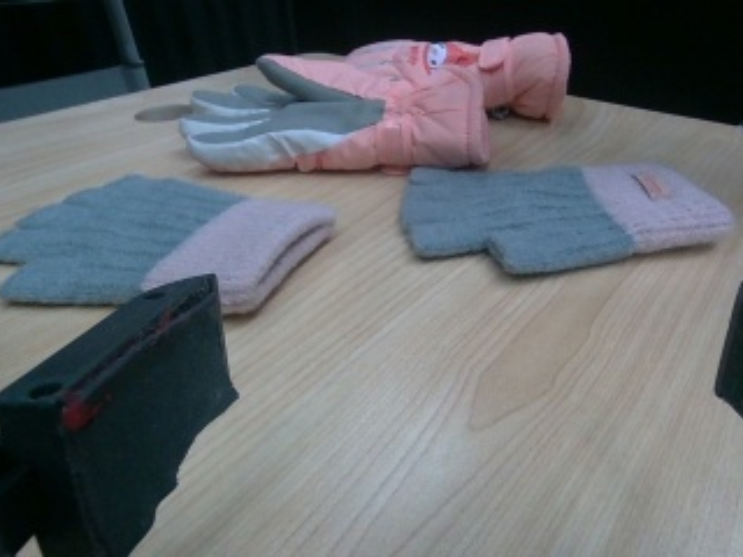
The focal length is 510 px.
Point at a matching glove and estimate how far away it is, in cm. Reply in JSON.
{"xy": [556, 219], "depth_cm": 25.5}
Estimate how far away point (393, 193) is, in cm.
29.9
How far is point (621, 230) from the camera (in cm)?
24.3
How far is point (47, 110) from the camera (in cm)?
139.4
